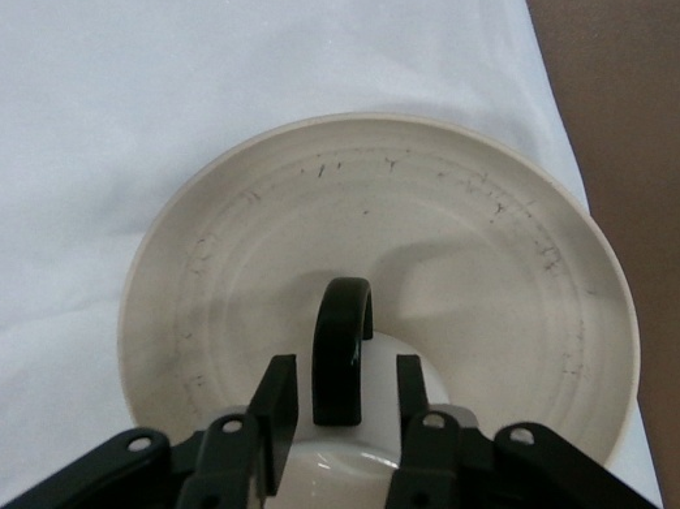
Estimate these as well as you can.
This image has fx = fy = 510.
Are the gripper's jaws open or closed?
The jaws are open, with a gap between them.
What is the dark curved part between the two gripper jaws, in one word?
Handle
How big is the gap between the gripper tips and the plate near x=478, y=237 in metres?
0.095 m
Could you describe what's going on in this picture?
A large round cream-coloured dish with dark scuff marks lies on a white cloth, with a brown surface visible on the right. Two black gripper jaws reach in from the bottom, on either side of a dark curved handle that appears to belong to a pale, glossy object.
